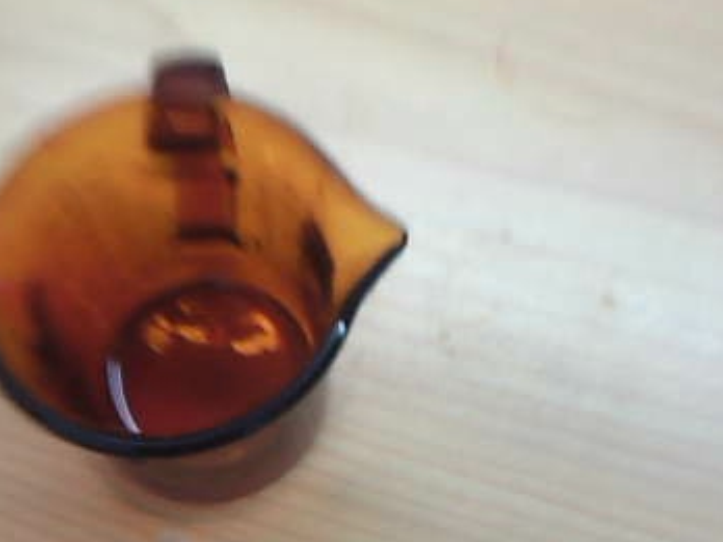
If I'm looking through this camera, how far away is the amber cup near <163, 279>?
It's roughly 7.8 in from the lens.
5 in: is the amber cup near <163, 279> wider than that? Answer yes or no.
no
